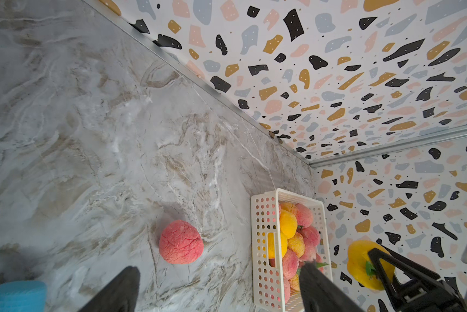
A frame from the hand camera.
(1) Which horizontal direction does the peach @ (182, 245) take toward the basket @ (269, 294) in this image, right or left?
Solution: Right.
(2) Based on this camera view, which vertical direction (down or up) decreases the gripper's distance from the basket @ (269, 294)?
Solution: Down.
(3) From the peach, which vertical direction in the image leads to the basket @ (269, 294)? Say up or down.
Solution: Down.
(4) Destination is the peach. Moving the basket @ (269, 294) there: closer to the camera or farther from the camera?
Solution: Closer.
